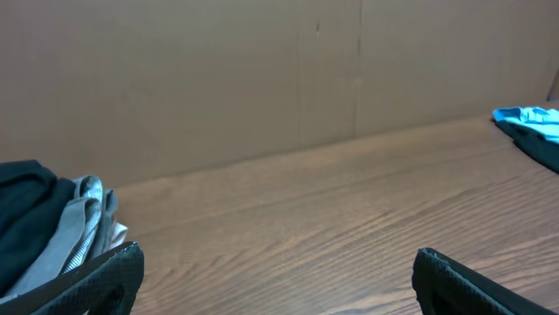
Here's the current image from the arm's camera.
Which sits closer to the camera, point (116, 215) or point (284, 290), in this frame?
Point (284, 290)

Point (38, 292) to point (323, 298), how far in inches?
~12.0 inches

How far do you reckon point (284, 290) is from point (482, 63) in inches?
~30.1 inches

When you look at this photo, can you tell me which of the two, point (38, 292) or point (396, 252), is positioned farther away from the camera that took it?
Point (396, 252)

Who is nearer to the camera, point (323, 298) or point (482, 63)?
Point (323, 298)

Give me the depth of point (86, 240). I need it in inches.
~12.9 inches

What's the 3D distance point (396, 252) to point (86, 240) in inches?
~15.1 inches

